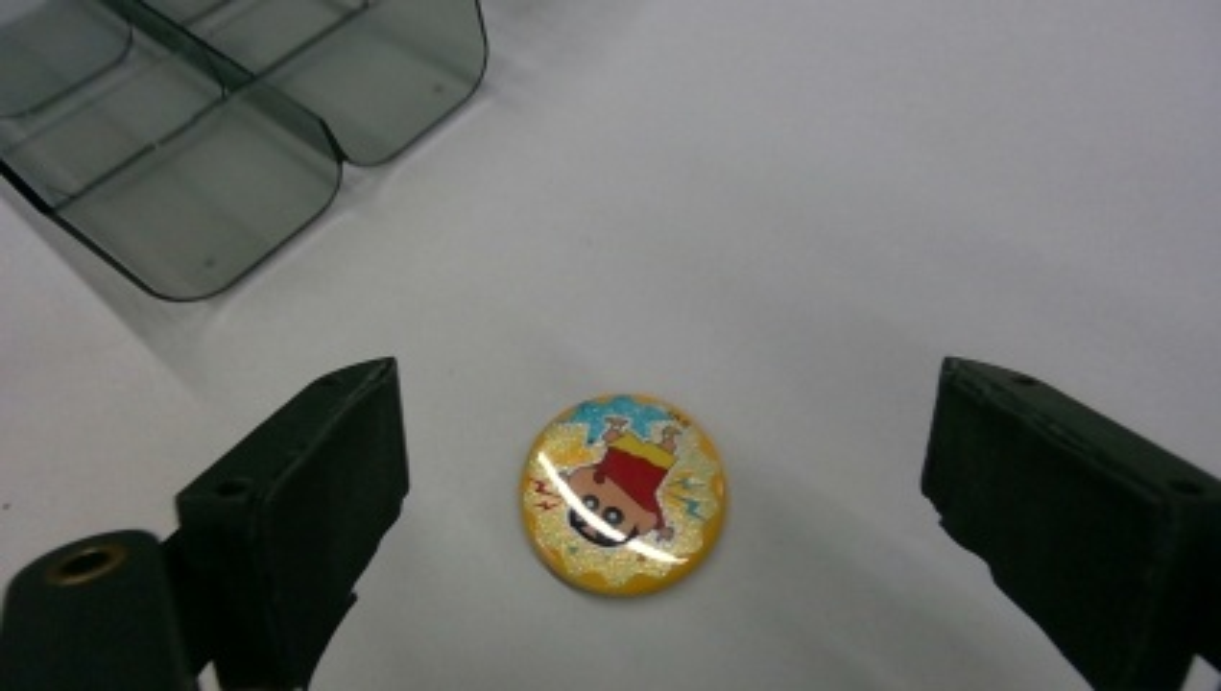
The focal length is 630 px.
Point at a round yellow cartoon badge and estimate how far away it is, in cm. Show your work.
Pixel: (626, 476)
Edge pixels: (522, 495), (724, 495)
Size in pixels = 724 - 522 = 202 px
Physical size ≈ 4.3 cm
Depth = focal length * physical size / size in pixels = 630 * 4.3 / 202 = 13.4 cm
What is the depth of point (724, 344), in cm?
15.4
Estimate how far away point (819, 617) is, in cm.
12.2
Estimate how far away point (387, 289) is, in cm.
16.8
